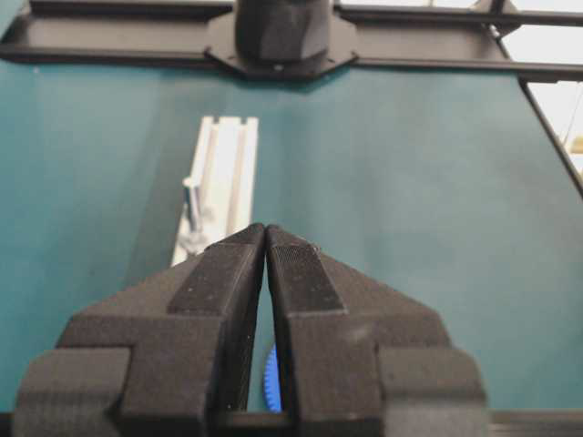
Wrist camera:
What depth would a depth sensor at the camera report for the shaft at [192, 205]? Answer in a sentence.
The shaft at [192, 205] is at a depth of 511 mm.
From the spot at [44, 67], how far is the rail at [229, 174]? Answer in a sentence.
A straight line from the spot at [44, 67] to the rail at [229, 174] would be 380 mm long.
Quick one: depth of the rail at [229, 174]? Answer in a sentence.
The camera is separated from the rail at [229, 174] by 619 mm.
In this picture, how far from the camera is the spot at [44, 67]? Answer in a sentence.
Measured from the camera, the spot at [44, 67] is 816 mm away.
How far from the camera would you say the spot at [92, 360] is? Answer in a sentence.
The estimated depth of the spot at [92, 360] from the camera is 83 mm.
Determine the distance from the spot at [187, 376] to the shaft at [192, 205]. Answer in a sentence.
Measured point to point, the spot at [187, 376] and the shaft at [192, 205] are 430 mm apart.
The spot at [211, 381] — depth? Answer in a sentence.
The picture puts the spot at [211, 381] at a depth of 88 mm.
For the log: distance between the spot at [403, 117] and the spot at [211, 381]? Answer in a sentence.
The actual distance between the spot at [403, 117] and the spot at [211, 381] is close to 686 mm.
